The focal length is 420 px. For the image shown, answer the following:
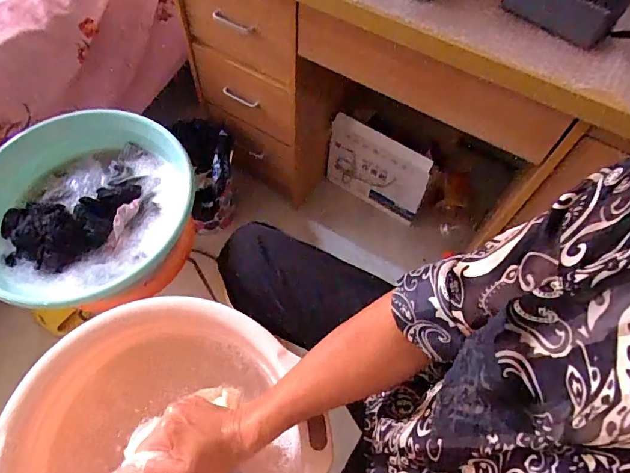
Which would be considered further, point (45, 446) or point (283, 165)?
point (283, 165)

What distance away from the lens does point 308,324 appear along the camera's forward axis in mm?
639

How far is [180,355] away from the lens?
22.40 inches

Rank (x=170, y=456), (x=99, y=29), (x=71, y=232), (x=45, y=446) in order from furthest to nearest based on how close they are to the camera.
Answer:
(x=99, y=29), (x=71, y=232), (x=45, y=446), (x=170, y=456)

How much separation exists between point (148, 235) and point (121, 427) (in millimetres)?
280

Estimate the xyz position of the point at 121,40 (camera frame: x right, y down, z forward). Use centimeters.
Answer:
(-47.6, -48.1, 99.6)

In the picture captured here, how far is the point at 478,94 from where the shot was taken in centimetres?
65.4

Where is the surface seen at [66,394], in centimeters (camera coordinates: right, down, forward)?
(-30.9, 19.6, 50.0)

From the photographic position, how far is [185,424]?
0.427 m

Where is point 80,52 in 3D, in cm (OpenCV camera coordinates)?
(-53.0, -41.5, 90.9)

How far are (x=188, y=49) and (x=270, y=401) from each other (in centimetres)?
88.6

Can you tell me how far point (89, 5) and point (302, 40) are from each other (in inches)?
20.40

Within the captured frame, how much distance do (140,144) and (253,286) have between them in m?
0.340

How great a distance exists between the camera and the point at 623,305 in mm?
227

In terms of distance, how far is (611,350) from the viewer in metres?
0.225

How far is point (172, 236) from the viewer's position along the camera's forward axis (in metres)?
0.634

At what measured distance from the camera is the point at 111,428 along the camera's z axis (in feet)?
1.723

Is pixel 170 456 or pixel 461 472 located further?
pixel 170 456

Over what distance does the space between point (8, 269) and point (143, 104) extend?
2.134 ft

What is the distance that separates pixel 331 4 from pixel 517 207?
46.5cm

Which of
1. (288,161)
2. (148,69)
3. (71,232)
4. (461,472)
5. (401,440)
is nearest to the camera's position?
(461,472)

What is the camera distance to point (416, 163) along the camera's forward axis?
1.111m

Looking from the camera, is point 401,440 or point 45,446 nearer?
point 401,440
